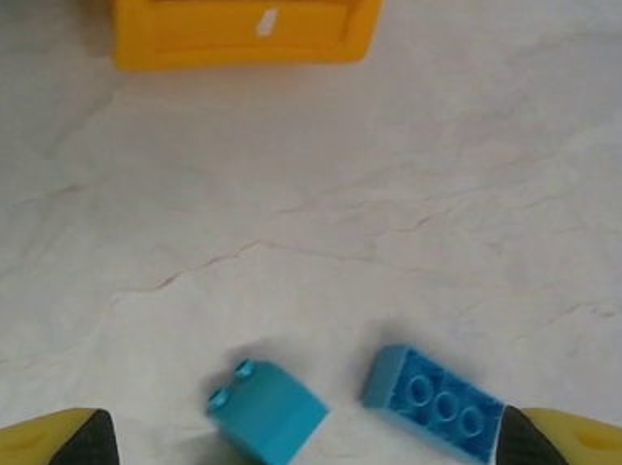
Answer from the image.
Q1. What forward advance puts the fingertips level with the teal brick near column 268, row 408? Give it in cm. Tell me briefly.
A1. About 12 centimetres, forward only.

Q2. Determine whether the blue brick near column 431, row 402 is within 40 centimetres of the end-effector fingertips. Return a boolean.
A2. true

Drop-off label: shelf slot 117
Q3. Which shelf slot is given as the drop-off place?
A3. The drop-off place is shelf slot 117.

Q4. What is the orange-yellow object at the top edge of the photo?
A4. It looks like part of a plastic tray or bin.

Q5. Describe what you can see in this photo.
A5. Two blue plastic toy bricks lie on a pale grey surface with brownish, marble-like veins. Part of an orange-yellow plastic container shows at the top, and the yellow and black tips of a gripper are visible in the bottom corners.

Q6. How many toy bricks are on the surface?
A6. There are two toy bricks on the surface.

